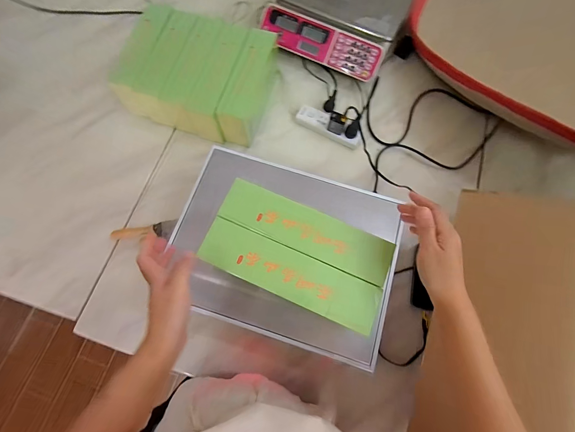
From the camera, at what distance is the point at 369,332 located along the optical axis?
0.387 metres

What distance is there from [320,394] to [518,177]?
730mm

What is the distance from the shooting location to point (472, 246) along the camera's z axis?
0.491m

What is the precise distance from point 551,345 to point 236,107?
27.63 inches

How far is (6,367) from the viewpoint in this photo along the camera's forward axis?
4.042ft

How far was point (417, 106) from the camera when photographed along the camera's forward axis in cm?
80.6

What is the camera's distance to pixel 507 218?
0.461 metres

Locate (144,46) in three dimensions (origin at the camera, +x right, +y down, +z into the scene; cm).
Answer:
(-35.2, -41.7, 70.5)

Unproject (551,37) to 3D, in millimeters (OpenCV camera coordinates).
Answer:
(907, -612, 985)

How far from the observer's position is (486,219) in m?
0.483

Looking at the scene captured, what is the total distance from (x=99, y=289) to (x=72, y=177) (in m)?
0.310

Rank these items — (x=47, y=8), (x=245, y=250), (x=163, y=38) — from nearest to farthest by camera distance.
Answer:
(x=245, y=250)
(x=163, y=38)
(x=47, y=8)

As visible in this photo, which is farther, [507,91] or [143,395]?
[507,91]

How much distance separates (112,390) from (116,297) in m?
0.464

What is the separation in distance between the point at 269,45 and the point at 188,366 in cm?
75.3

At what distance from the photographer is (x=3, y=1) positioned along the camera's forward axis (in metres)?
0.813

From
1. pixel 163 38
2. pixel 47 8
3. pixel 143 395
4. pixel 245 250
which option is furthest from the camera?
pixel 47 8

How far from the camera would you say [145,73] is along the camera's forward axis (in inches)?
26.90

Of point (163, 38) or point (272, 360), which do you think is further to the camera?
point (163, 38)

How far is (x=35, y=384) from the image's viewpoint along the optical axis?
3.976 ft

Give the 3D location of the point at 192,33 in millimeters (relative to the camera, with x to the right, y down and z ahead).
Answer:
(-238, -454, 715)

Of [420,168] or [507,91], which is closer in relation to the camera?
[420,168]

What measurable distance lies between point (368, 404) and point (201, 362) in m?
0.338
